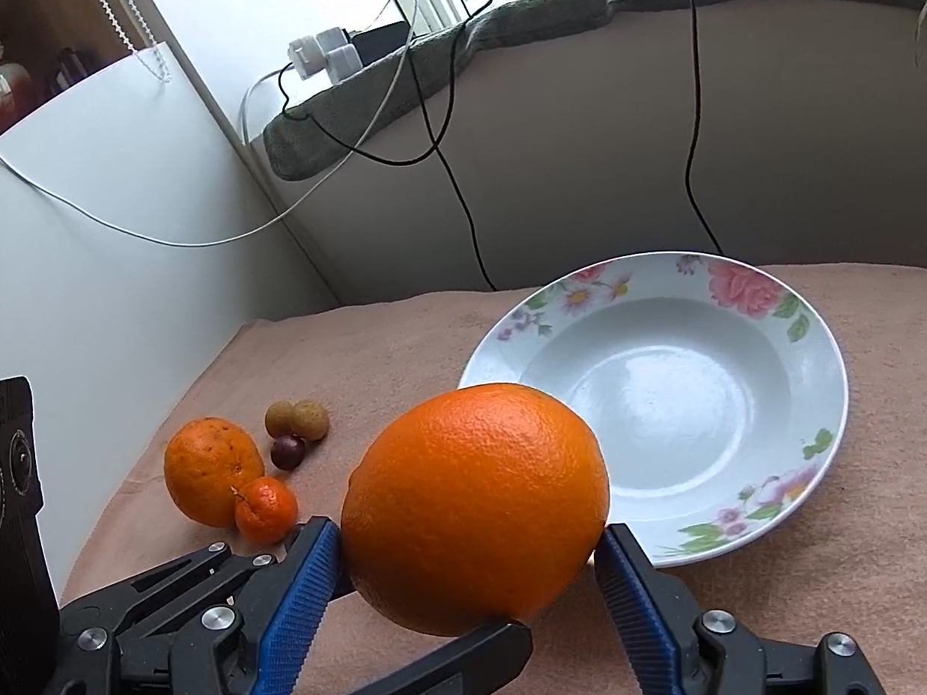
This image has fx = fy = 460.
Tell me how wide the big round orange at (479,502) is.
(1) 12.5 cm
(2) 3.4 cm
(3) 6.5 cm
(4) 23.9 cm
3

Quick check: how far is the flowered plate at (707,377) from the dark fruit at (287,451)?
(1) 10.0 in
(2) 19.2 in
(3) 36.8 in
1

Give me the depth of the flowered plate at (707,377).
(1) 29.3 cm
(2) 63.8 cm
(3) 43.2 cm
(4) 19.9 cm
4

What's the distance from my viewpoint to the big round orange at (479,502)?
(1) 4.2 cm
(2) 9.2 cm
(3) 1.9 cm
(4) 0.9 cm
2

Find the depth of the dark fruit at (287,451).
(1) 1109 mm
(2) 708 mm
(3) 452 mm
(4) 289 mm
4

